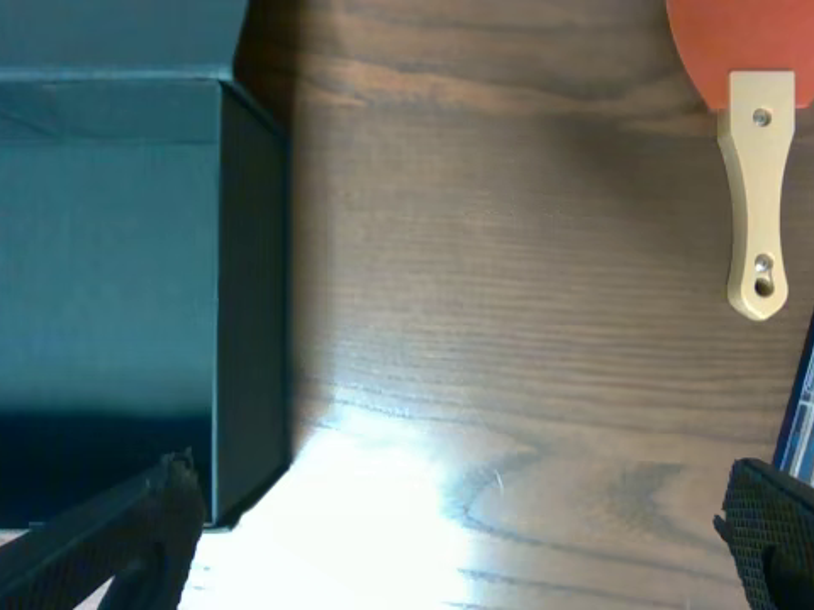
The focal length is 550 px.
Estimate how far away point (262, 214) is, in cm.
26.1
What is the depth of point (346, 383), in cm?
29.6
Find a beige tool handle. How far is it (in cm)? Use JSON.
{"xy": [758, 116], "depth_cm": 28.2}
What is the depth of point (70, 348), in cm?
29.4
